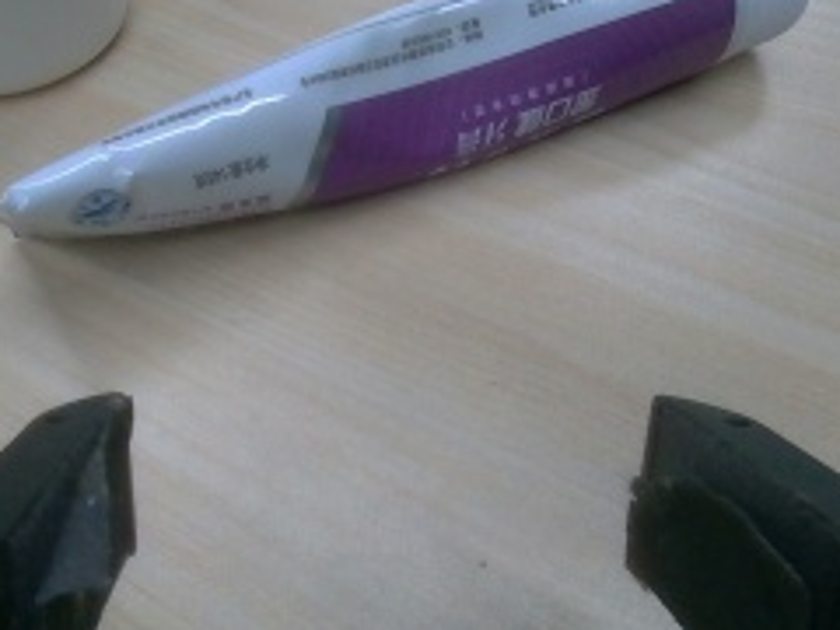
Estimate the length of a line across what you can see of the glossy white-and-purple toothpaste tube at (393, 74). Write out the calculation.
Real size: about 3.6 cm
Endpoints: (375, 18), (428, 177)
Apparent size = sqrt((428 - 375)^2 + (177 - 18)^2) = 168 px
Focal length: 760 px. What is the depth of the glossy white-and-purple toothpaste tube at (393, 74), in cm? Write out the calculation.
Depth = focal length * real size / apparent size = 760 * 3.6 / 168 = 16.3 cm
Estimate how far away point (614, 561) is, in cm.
13.2
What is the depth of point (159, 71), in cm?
21.8
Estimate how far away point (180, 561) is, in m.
0.139
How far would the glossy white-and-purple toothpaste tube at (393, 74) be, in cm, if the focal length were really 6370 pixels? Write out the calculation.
Depth = focal length * real size / apparent size = 6370 * 3.6 / 168 = 136.5 cm
